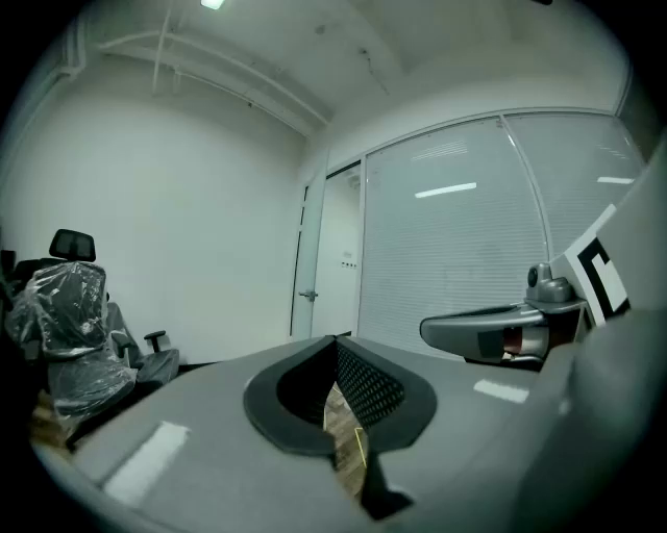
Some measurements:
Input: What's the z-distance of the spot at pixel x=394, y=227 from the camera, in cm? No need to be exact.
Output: 105 cm.
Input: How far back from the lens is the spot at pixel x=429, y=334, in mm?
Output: 130 mm.
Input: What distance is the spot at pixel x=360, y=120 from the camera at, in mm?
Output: 1358 mm.
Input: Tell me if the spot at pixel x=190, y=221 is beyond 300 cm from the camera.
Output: No.
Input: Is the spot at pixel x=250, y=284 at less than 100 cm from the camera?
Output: No.
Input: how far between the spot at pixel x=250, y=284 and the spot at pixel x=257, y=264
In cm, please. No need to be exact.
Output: 22 cm.
